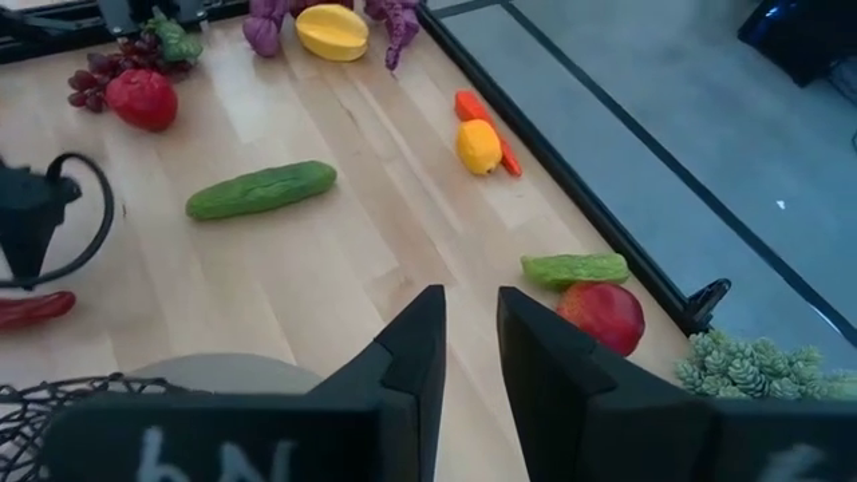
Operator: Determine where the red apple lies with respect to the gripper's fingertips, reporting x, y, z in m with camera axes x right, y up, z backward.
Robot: (0.154, -0.046, -0.302)
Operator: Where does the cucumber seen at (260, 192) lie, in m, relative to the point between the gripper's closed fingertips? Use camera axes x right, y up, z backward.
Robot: (-0.192, 0.068, -0.362)
